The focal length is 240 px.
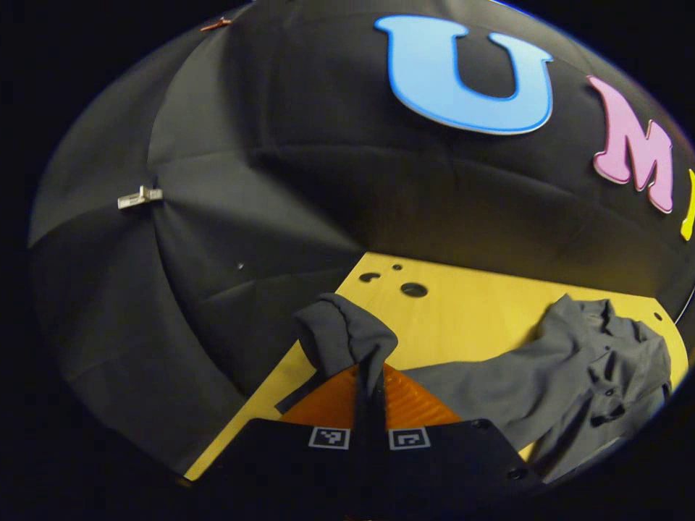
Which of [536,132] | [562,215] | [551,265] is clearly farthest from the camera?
[551,265]

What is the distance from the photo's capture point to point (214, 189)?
0.413 meters

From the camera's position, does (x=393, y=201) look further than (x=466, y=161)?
Yes

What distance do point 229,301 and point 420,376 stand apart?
0.434 m

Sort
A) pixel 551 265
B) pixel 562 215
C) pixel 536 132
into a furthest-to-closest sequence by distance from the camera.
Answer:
1. pixel 551 265
2. pixel 562 215
3. pixel 536 132

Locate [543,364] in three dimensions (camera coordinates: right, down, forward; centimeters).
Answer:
(26.3, 16.2, 19.9)

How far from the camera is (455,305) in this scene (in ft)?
1.198

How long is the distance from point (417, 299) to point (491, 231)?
0.211 meters

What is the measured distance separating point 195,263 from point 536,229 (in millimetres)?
710

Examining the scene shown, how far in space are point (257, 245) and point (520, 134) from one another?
1.834 feet

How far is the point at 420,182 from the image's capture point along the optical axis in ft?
1.208

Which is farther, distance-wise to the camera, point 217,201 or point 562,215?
point 217,201

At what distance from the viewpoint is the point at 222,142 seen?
15.13 inches

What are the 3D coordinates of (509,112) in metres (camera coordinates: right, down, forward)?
(0.244, -0.272, 0.223)

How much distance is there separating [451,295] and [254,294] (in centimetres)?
41.7

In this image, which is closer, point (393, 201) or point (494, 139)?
point (494, 139)

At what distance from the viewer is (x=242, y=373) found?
48.0 centimetres

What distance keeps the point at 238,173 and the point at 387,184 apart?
30.8 centimetres

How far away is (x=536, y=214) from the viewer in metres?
0.318

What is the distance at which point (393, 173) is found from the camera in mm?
371

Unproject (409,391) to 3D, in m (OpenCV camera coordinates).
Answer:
(0.030, 0.076, 0.097)

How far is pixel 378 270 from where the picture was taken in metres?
0.475

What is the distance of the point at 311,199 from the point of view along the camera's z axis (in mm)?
450
